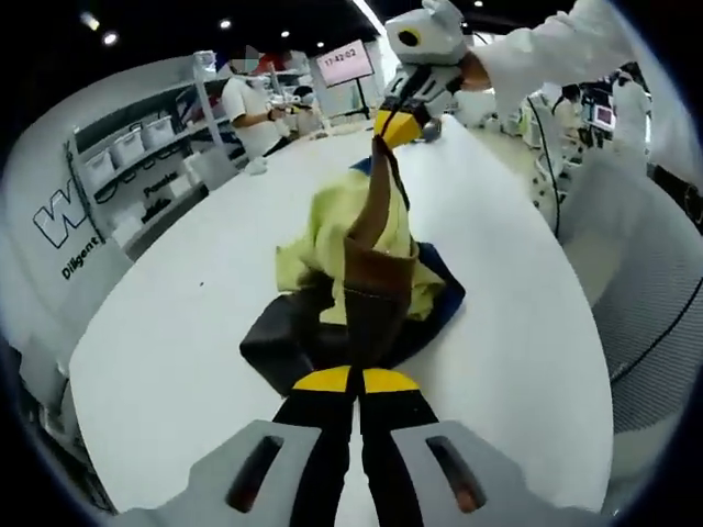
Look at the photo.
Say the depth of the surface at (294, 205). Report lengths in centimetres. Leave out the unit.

51

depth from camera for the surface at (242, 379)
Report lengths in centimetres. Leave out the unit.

20

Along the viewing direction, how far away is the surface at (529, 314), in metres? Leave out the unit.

0.19

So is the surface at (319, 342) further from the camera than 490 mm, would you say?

no

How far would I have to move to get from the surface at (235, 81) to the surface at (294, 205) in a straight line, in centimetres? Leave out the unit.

142

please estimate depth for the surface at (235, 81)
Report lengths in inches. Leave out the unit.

42

